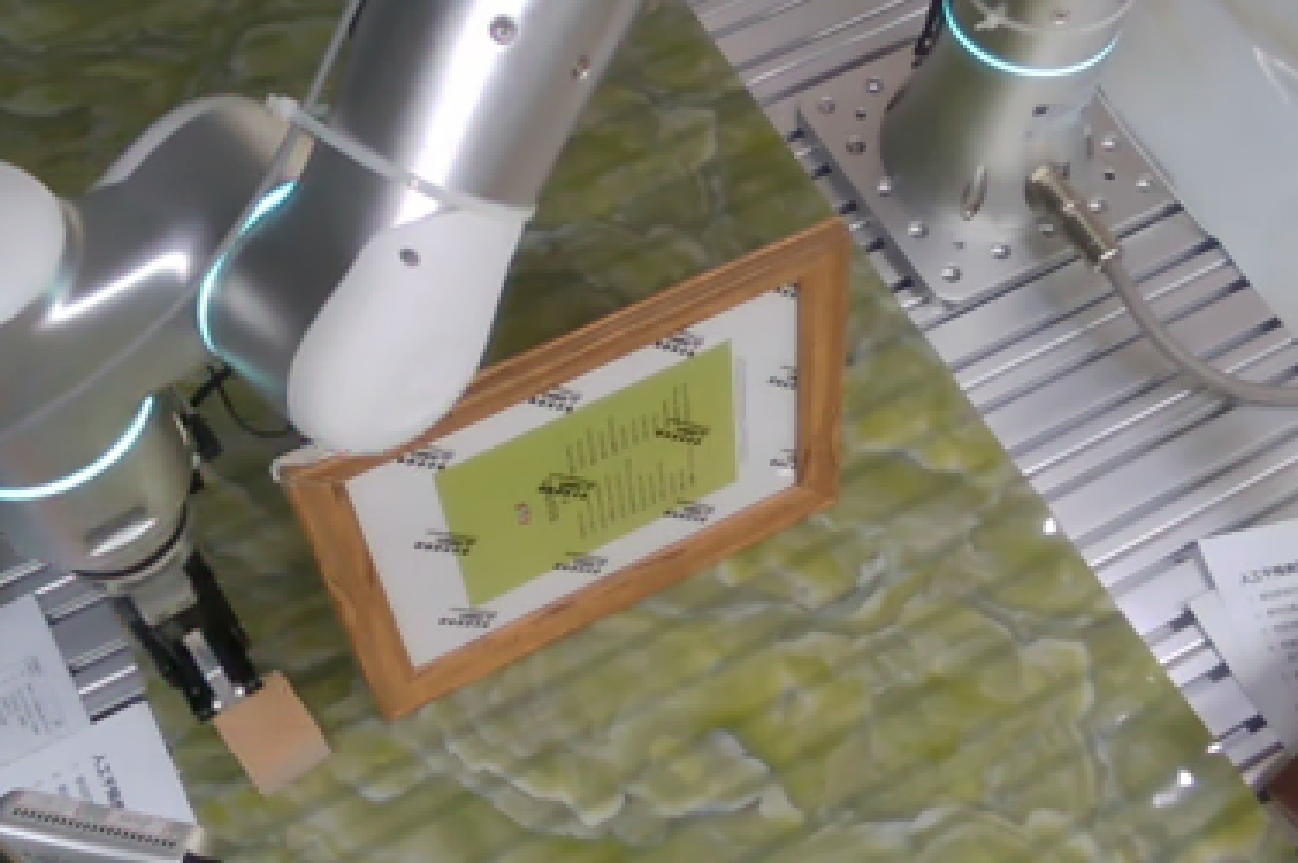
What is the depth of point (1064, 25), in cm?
104.6
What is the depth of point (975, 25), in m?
1.078
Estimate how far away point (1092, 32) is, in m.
1.060
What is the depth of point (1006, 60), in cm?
108.3
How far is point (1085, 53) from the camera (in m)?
1.079
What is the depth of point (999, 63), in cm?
108.8
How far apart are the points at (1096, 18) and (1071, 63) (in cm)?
4.3
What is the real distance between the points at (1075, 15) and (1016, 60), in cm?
5.4
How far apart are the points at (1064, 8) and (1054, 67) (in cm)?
5.7
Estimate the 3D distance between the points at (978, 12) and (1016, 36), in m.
0.030
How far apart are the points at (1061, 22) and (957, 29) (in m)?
0.079
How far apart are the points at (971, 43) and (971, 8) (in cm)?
2.8
